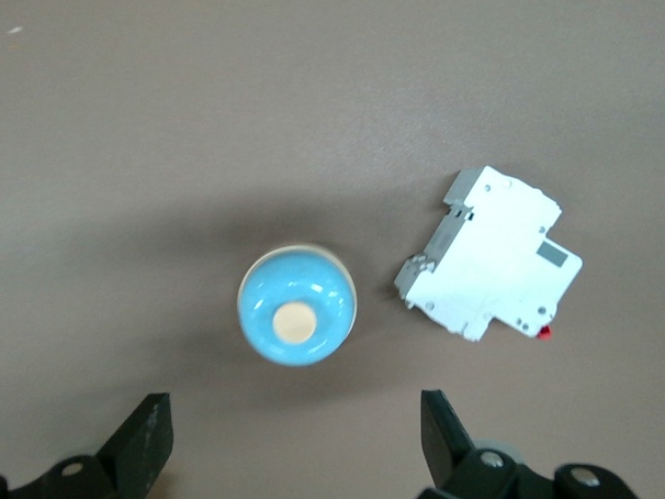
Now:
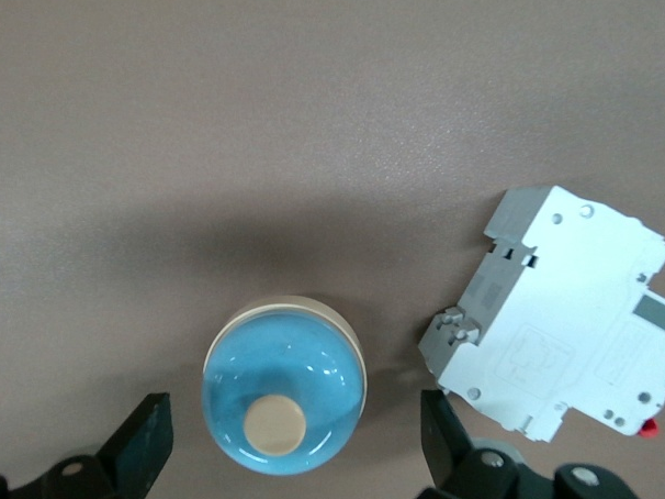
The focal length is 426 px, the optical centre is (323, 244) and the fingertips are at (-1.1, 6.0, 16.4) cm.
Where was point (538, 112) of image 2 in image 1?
[484, 115]
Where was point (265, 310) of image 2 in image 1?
[282, 251]
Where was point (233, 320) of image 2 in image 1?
[258, 260]
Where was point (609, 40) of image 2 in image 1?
[534, 66]
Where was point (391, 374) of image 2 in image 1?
[374, 301]
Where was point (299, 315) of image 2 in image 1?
[307, 253]
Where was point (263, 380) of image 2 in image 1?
[286, 293]
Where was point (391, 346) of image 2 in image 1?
[374, 281]
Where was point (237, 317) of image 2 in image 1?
[261, 258]
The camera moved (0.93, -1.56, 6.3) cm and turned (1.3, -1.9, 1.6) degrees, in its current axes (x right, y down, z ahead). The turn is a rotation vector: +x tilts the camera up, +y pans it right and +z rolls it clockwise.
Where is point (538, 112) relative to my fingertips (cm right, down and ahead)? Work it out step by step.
Same point in image 1: (484, 115)
Lens distortion: small
Corrected for the turn = (484, 115) rotated by (-1.3, 1.9, -1.6) degrees = (496, 119)
Parallax in x = 496 - 538 = -42 px
Pixels from centre = 496 - 323 = 173 px
Depth = (focal length × move right - pixels from centre × move ahead) / parallax = (426 × 0.93 - 173 × 6.3) / (-42) = (396.18 - 1089.9) / (-42) = -693.72 / (-42) = 16.5 cm
Right of the camera = (x - centre x) × depth / focal length = (538 - 323) × 16.5 / 426 = 8.3 cm
Down from the camera = (y - centre y) × depth / focal length = (112 - 244) × 16.5 / 426 = -5.1 cm
Offset = (right, down, depth) - fingertips = (8.3, -5.1, 16.5) - (-1.1, 6.0, 16.4) = (9.4, -11.1, 0.1) cm
Would the fingertips close on that exact spot? no
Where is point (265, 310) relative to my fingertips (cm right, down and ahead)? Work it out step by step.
Same point in image 1: (282, 251)
Lens distortion: small
Corrected for the turn = (282, 251) rotated by (-1.3, 1.9, -1.6) degrees = (297, 262)
Parallax in y = 262 - 310 = -48 px
Pixels from centre = 262 - 244 = 18 px
Depth = (focal length × move down - pixels from centre × move ahead) / parallax = (426 × (-1.56) - 18 × 6.3) / (-48) = (-664.56 - 113.4) / (-48) = -777.96 / (-48) = 16.2 cm
Right of the camera = (x - centre x) × depth / focal length = (265 - 323) × 16.2 / 426 = -2.2 cm
Down from the camera = (y - centre y) × depth / focal length = (310 - 244) × 16.2 / 426 = 2.5 cm
Offset = (right, down, depth) - fingertips = (-2.2, 2.5, 16.2) - (-1.1, 6.0, 16.4) = (-1.1, -3.5, -0.2) cm
Would the fingertips close on that exact spot? no
